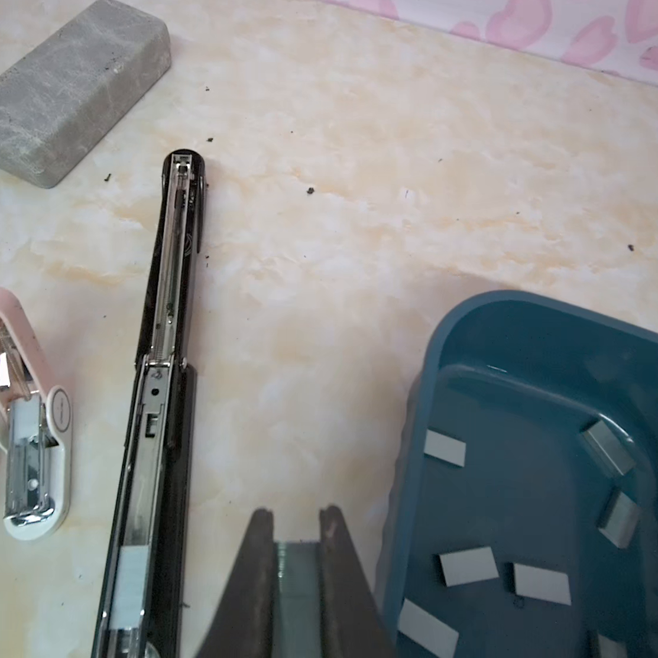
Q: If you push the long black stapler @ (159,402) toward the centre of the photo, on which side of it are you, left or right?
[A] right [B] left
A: B
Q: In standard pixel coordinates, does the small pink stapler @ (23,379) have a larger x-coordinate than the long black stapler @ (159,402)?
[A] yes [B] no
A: B
